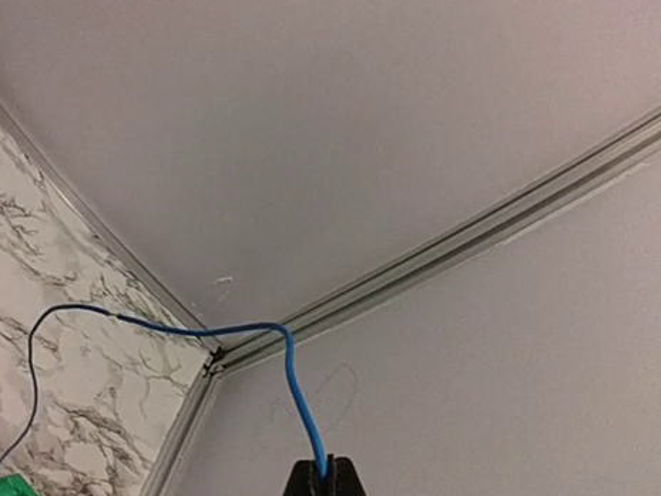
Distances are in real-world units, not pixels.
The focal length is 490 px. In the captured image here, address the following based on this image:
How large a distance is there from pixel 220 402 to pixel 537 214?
1.612 ft

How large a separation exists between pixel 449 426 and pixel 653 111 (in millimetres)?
399

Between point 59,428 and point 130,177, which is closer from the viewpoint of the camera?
point 59,428

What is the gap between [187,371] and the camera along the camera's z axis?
0.647 metres

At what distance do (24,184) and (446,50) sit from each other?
54.1 centimetres

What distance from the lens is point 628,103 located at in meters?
0.454

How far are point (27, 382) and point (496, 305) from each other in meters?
0.498

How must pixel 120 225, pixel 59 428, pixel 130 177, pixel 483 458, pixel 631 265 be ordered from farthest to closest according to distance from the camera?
pixel 120 225
pixel 130 177
pixel 59 428
pixel 631 265
pixel 483 458

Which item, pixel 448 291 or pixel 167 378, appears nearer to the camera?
pixel 448 291

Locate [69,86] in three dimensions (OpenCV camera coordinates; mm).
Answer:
(-336, -206, 546)

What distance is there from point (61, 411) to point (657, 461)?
550 mm

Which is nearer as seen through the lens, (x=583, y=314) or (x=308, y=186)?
(x=583, y=314)

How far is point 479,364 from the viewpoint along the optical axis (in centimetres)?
42.2

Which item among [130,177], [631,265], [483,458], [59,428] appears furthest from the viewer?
[130,177]

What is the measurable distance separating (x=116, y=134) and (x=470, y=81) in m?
0.433

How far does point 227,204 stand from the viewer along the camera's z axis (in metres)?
0.605

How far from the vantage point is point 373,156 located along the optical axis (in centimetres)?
54.2

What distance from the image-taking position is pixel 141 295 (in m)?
0.644

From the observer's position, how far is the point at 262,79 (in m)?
0.511

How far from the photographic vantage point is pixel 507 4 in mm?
427

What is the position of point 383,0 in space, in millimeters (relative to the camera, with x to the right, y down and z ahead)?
(55, -246, 447)

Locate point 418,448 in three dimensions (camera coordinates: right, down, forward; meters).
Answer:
(0.075, 0.170, 0.391)

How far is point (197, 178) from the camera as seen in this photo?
23.34 inches
